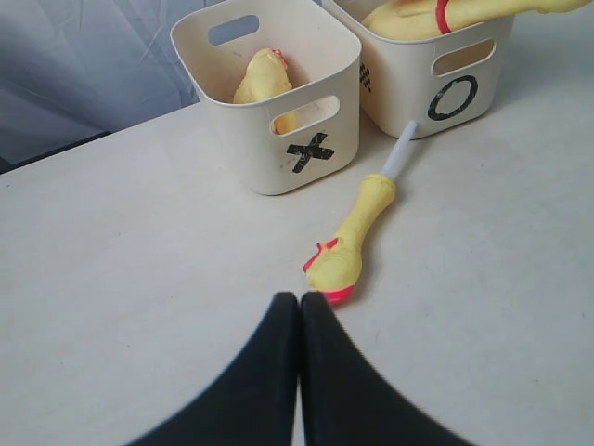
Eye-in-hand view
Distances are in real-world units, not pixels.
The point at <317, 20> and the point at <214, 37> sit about 173 millimetres from each other.
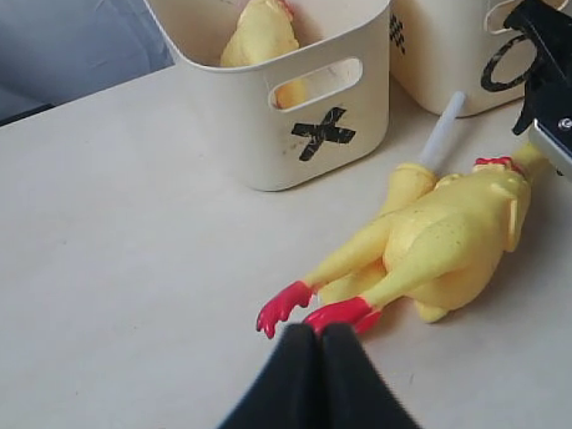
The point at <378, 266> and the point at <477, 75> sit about 214 millimetres from each other.
